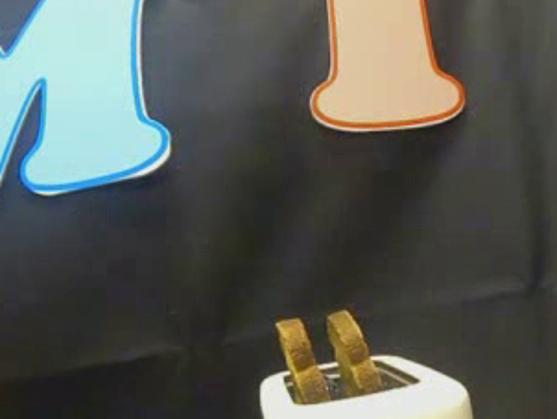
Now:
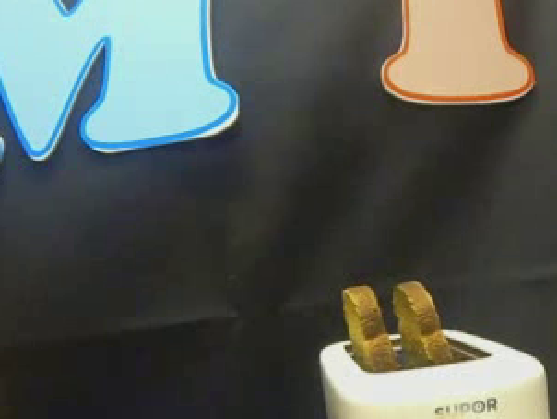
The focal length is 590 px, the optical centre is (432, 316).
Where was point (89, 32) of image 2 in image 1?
[25, 74]
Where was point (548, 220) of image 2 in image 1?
[483, 240]
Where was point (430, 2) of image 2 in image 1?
[357, 29]
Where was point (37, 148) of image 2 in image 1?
out of view
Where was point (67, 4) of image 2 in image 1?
[4, 46]
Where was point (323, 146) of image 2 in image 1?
[257, 178]
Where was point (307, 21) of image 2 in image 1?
[236, 53]
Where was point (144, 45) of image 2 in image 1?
[78, 85]
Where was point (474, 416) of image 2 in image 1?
out of view
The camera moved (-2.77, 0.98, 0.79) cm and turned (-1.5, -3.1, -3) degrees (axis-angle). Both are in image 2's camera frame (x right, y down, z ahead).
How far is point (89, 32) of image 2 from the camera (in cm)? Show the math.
Same point in image 1: (25, 74)
Lens distortion: too large to triangulate
Depth ≈ 43.6 cm
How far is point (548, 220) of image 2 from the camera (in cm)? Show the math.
Same point in image 1: (483, 240)
Lens distortion: too large to triangulate
Depth ≈ 57.2 cm
